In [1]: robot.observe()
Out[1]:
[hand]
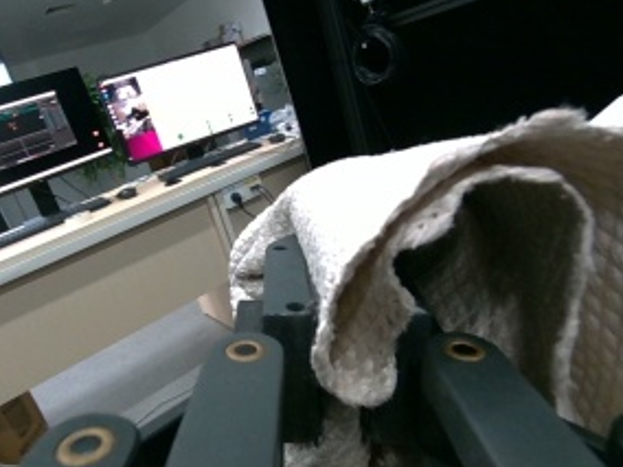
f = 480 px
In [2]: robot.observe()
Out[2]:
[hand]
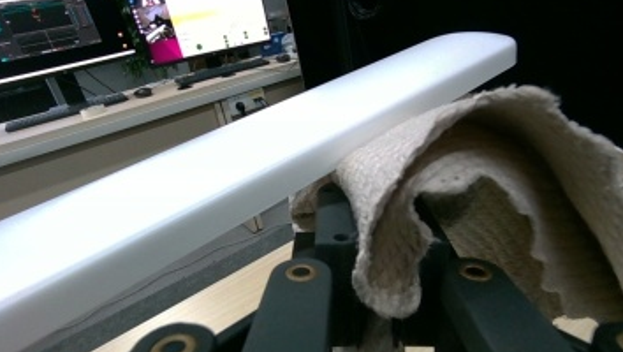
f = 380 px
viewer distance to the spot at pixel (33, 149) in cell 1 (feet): 5.7
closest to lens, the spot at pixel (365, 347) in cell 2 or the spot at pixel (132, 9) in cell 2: spot at pixel (365, 347) in cell 2
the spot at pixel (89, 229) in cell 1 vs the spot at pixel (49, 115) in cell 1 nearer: spot at pixel (89, 229) in cell 1
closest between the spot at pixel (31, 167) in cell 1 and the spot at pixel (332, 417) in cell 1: spot at pixel (332, 417) in cell 1
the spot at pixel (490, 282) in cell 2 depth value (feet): 0.2
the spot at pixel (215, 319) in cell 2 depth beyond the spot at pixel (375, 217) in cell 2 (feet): 1.4
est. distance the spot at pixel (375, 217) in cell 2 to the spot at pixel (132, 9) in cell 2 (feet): 6.6
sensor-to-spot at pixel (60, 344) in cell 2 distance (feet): 4.9
